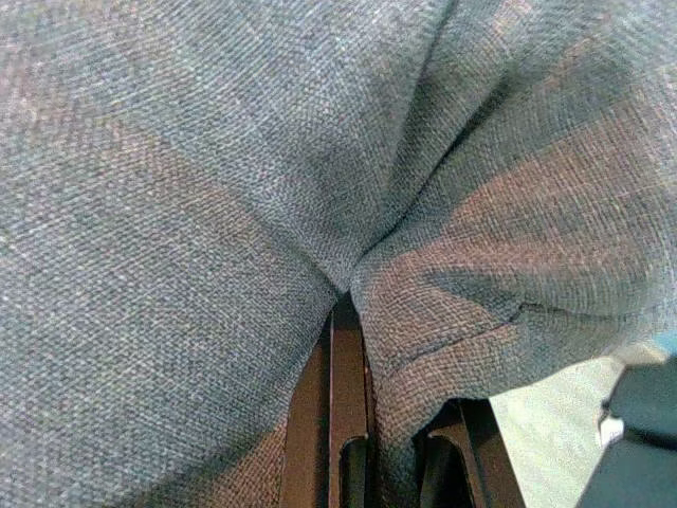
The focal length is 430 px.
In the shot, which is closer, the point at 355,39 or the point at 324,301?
the point at 355,39

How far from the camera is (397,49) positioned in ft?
0.207

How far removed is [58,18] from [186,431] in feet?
0.210

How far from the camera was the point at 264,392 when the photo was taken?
0.079 m

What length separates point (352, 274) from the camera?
90 millimetres

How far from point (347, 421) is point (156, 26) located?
0.066 m

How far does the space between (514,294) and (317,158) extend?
3.8 centimetres

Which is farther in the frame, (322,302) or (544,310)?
(322,302)

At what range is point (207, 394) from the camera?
0.231ft

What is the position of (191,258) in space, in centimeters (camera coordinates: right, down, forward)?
(-2.4, 0.2, 6.9)

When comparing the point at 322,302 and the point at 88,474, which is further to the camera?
the point at 322,302

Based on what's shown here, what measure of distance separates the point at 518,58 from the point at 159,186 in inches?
2.33

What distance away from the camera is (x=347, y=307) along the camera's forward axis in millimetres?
89

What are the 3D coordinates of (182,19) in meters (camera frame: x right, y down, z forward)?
(-0.023, -0.033, 0.062)

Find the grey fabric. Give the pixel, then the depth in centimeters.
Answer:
(266, 180), 7.2 centimeters

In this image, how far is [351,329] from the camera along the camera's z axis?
8.4 cm

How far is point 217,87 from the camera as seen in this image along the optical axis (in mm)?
64

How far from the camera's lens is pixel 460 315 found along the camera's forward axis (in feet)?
0.224
